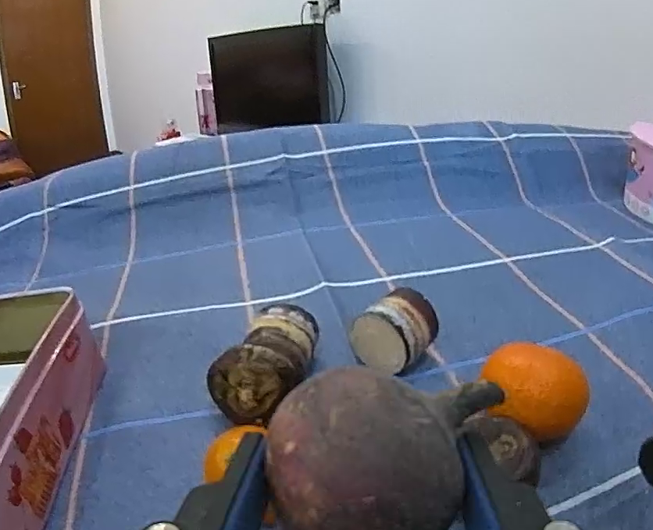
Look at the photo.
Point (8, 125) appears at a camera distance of 3.300 m.
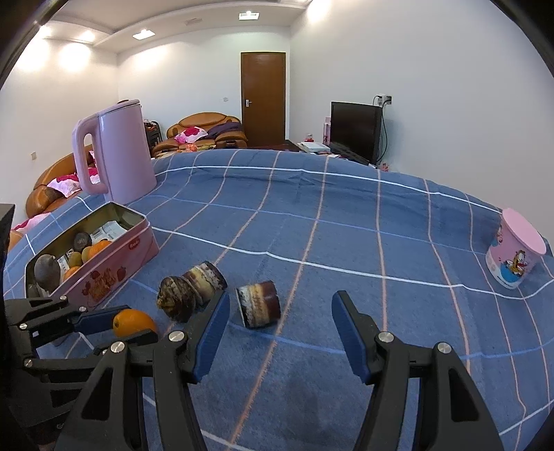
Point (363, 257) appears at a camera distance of 0.231 m.
